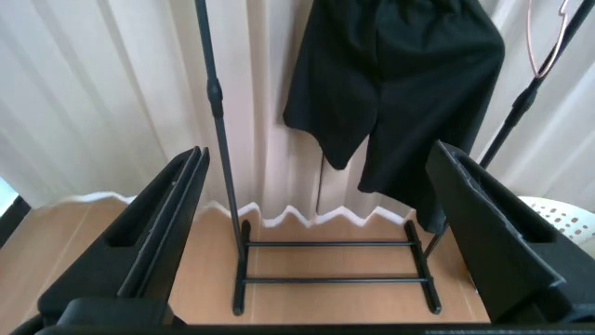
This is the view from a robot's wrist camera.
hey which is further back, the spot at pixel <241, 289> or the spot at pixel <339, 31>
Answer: The spot at pixel <241, 289>.
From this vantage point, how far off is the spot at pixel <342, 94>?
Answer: 71.7 cm.
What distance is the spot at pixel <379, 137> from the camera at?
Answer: 69.2 cm.
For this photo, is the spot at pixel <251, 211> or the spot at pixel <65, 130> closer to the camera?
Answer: The spot at pixel <65, 130>.
